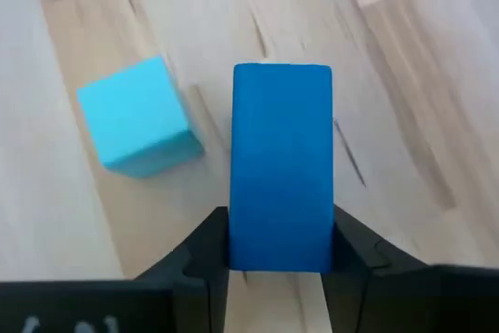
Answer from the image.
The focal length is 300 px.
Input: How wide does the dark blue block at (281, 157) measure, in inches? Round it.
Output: 1
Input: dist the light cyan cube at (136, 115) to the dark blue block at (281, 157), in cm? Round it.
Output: 4
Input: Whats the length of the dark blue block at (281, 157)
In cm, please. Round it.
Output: 5
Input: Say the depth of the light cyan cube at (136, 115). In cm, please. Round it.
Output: 9
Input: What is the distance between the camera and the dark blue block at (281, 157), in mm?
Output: 78
